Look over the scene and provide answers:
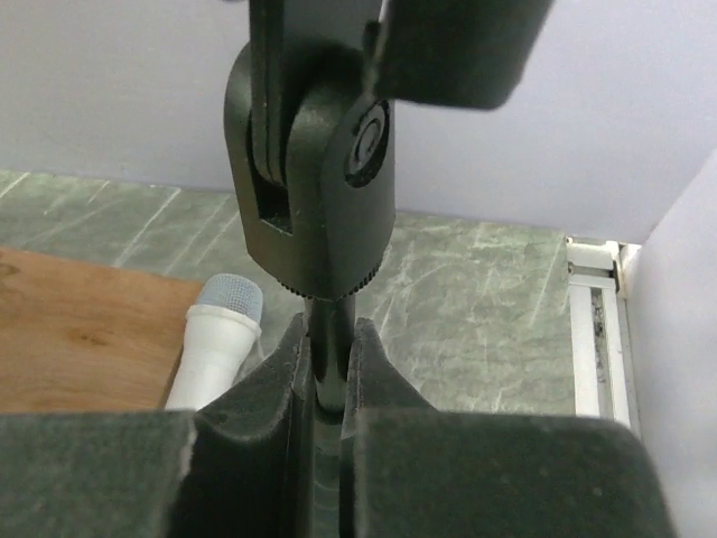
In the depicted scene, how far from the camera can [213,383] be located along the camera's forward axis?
0.979 ft

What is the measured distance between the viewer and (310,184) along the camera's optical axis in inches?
3.01

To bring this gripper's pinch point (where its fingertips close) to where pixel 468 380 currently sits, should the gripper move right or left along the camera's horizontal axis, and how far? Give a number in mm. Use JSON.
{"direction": "right", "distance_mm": 80}

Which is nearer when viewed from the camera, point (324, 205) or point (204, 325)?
point (324, 205)

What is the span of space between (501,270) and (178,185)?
0.28 m

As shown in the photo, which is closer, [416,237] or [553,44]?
[553,44]

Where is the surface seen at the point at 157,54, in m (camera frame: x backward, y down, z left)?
(-0.324, -0.145, 0.136)

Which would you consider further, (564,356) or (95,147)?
(95,147)

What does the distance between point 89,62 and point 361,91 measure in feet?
1.15

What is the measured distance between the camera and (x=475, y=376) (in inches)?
12.85

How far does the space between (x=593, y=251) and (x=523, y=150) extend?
11.5 centimetres

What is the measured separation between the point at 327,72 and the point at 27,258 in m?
0.40

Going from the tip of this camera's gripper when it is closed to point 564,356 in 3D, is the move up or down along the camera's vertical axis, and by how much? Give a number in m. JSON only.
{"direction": "down", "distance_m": 0.042}

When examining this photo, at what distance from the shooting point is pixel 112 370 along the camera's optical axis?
324 mm

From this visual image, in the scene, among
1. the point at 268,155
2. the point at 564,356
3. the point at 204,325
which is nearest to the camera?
the point at 268,155

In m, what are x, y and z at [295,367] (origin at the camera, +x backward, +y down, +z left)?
(-0.099, 0.020, 0.013)

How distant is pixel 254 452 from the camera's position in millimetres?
44

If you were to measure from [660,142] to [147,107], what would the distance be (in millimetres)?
355

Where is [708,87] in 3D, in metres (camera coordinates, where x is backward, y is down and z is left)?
(-0.262, -0.099, -0.191)

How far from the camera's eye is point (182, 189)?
423mm

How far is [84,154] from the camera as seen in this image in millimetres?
414

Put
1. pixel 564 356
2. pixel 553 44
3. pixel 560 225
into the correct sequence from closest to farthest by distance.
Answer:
pixel 553 44 → pixel 564 356 → pixel 560 225

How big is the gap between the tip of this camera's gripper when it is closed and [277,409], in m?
0.07

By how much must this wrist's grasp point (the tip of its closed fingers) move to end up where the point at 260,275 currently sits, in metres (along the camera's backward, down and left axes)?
(-0.223, -0.013, 0.069)

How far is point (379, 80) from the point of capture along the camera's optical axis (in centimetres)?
6.6

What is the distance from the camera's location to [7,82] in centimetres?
36.6

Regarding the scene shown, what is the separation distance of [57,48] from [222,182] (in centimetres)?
14.7
